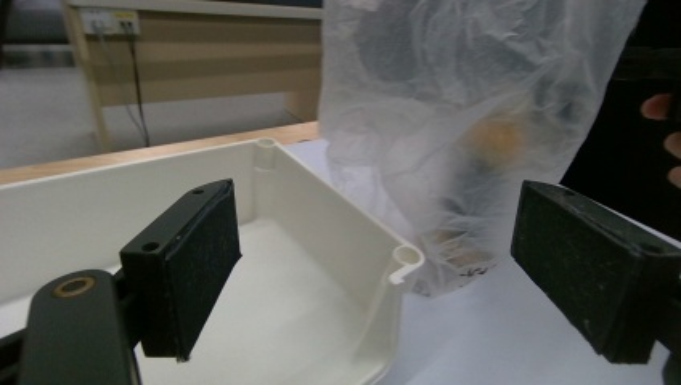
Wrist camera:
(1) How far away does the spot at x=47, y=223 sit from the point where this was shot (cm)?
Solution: 23.6cm.
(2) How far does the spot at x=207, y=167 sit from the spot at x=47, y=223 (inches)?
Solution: 4.5in.
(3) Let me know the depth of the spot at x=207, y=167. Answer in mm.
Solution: 296mm.
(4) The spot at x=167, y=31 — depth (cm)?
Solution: 131.7cm.
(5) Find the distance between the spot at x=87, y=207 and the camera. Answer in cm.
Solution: 24.9cm.
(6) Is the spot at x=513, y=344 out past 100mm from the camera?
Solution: Yep.
